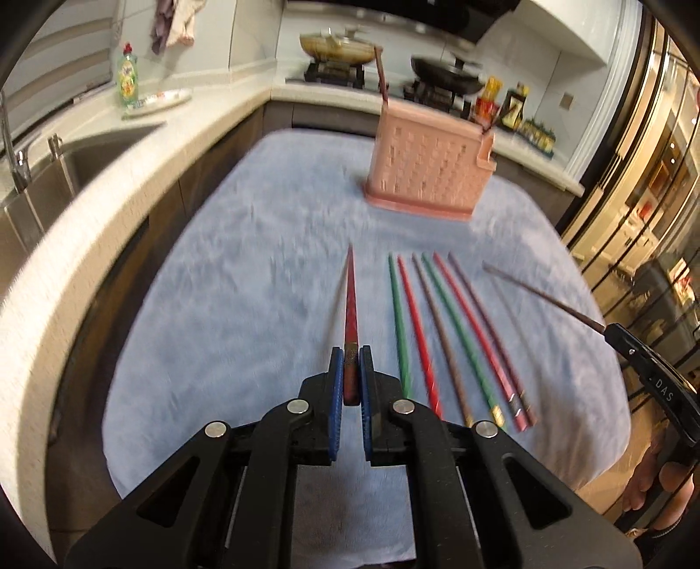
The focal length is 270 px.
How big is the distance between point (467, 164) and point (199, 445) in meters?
0.410

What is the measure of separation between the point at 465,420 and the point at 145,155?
1.683 feet

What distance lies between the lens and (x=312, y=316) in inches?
9.92

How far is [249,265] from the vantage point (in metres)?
0.277

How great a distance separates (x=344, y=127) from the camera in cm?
75.2

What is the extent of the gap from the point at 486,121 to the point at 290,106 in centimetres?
93.1

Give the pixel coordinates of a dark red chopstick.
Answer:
(351, 302)

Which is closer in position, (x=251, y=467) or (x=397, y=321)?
(x=251, y=467)

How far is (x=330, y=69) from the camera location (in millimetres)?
800

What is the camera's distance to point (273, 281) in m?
0.269

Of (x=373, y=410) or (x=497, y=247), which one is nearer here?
(x=373, y=410)

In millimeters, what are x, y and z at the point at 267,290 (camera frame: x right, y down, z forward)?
(-83, 6, 261)

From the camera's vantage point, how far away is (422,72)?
0.775m

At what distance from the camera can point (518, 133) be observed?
3.630 feet

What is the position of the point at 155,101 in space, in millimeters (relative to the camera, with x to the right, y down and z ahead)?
(-516, -480, 440)

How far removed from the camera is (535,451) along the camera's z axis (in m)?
0.187

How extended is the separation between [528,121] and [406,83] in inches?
27.48

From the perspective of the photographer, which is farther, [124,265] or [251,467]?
[124,265]
